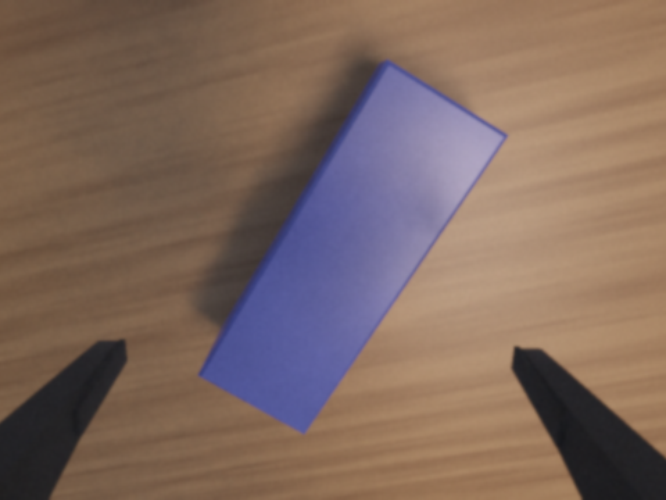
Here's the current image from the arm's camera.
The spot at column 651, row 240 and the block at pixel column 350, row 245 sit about five inches from each other.
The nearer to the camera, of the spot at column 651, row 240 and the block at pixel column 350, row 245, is the block at pixel column 350, row 245.
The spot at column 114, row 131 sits nine inches from the camera.
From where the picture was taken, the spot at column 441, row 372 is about ten inches away.
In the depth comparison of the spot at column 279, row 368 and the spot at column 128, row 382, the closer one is the spot at column 279, row 368.
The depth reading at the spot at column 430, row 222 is eight inches.
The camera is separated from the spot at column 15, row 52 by nine inches.
